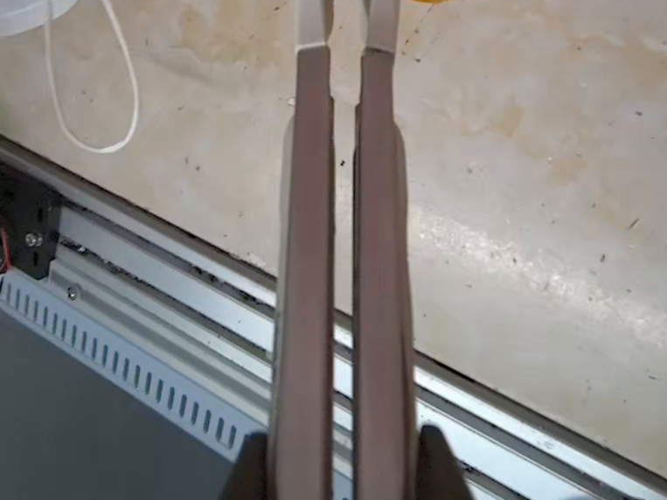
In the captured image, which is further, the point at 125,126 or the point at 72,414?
the point at 72,414

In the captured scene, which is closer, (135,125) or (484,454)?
(484,454)

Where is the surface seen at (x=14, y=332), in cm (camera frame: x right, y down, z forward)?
(-26.8, 6.1, 51.5)

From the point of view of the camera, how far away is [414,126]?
0.32m

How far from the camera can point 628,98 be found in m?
0.27

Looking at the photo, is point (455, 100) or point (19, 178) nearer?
point (455, 100)

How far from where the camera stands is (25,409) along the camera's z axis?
0.53m

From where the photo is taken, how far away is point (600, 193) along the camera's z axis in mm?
288

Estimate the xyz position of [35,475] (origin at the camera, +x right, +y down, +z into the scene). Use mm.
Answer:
(-258, 176, 551)

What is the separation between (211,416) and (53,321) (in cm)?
15.6

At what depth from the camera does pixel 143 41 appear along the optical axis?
379 mm

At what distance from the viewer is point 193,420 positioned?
0.45 meters

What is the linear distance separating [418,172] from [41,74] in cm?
29.8

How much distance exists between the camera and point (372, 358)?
85 mm

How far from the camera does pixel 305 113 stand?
9.4 centimetres

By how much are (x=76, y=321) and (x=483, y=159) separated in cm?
33.9

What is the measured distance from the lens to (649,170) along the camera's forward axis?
10.83 inches

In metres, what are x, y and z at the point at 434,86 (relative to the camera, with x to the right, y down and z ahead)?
(0.054, -0.083, 0.306)

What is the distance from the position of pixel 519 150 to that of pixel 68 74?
32.1 centimetres

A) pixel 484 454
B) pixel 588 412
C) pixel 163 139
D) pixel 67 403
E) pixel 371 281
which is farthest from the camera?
pixel 67 403

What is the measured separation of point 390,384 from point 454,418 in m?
0.29

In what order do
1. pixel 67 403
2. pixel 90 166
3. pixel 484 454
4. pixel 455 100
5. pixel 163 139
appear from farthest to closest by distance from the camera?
pixel 67 403, pixel 90 166, pixel 163 139, pixel 484 454, pixel 455 100

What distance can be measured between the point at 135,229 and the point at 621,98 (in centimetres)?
32.1
